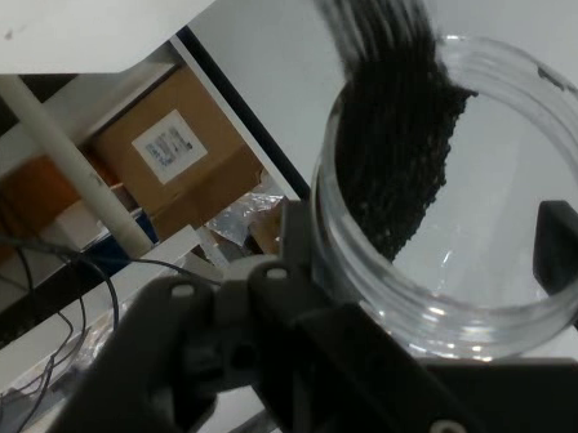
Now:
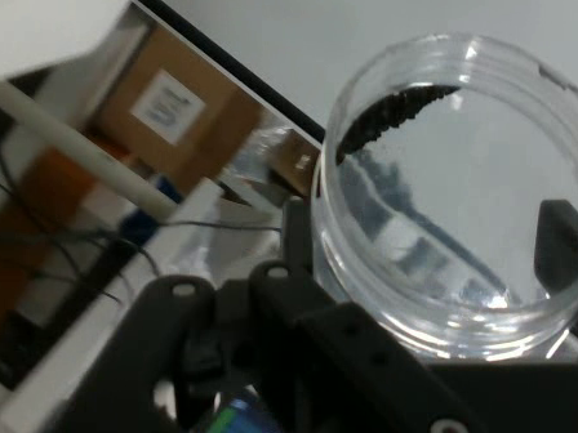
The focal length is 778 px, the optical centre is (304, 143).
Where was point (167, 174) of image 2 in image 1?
[149, 212]
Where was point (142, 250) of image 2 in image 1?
[108, 280]
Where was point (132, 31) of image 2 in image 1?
[159, 66]
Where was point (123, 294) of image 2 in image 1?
[77, 320]
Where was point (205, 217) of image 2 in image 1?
[177, 262]
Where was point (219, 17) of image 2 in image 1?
[247, 74]
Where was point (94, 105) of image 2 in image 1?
[99, 126]
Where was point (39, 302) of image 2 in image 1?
out of view
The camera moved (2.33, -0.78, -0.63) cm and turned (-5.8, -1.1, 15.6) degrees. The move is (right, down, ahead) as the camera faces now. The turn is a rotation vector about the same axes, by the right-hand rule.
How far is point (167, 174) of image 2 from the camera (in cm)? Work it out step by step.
Same point in image 1: (149, 212)
Lens distortion: small
Without the rotation = (149, 212) rotated by (5.8, 1.1, -15.6) degrees = (179, 171)
Shift in x = 179 - 167 = 12 px
Pixels from centre = 179 - 304 = -125 px
Depth = (focal length × move right - pixels from centre × move ahead) / shift = (778 × 2.33 - (-125) × (-0.63)) / 12 = (1812.74 - 78.75) / 12 = 1733.99 / 12 = 144.5 cm
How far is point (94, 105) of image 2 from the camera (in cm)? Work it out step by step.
Same point in image 1: (99, 126)
Lens distortion: small
Without the rotation = (99, 126) rotated by (5.8, 1.1, -15.6) degrees = (106, 102)
Shift in x = 106 - 94 = 12 px
Pixels from centre = 106 - 304 = -198 px
Depth = (focal length × move right - pixels from centre × move ahead) / shift = (778 × 2.33 - (-198) × (-0.63)) / 12 = (1812.74 - 124.74) / 12 = 1688 / 12 = 140.7 cm
